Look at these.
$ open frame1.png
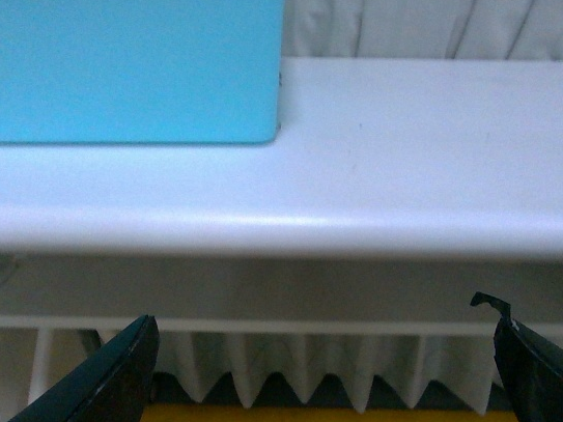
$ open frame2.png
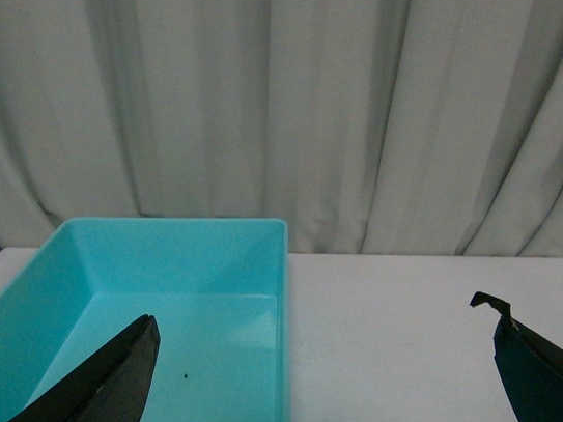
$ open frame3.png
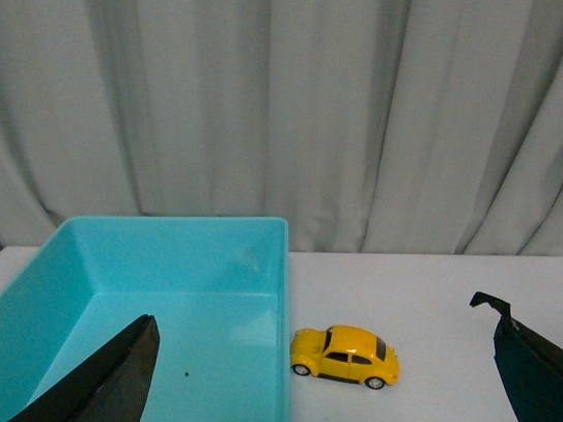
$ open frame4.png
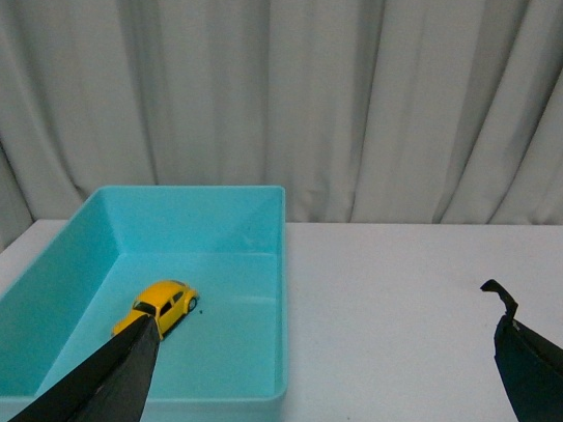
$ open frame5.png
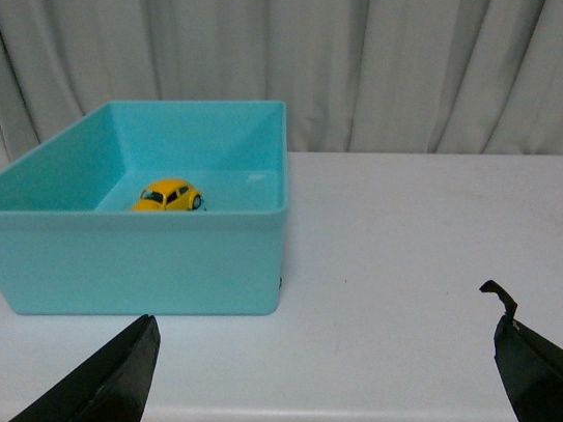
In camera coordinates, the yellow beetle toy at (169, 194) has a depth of 0.49 meters.
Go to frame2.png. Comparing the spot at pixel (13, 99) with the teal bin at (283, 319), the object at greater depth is the spot at pixel (13, 99).
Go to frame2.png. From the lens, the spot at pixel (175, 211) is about 0.54 meters away.
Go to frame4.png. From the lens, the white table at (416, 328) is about 0.46 meters away.
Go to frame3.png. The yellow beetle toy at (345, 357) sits 0.37 meters from the camera.
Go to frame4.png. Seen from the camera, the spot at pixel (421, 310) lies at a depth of 0.49 meters.
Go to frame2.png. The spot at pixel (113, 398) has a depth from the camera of 0.08 meters.
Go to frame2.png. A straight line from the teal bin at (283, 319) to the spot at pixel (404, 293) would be 0.23 meters long.
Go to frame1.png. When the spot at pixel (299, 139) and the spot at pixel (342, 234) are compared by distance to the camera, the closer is the spot at pixel (342, 234).
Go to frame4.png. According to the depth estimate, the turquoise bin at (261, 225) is 0.56 meters from the camera.
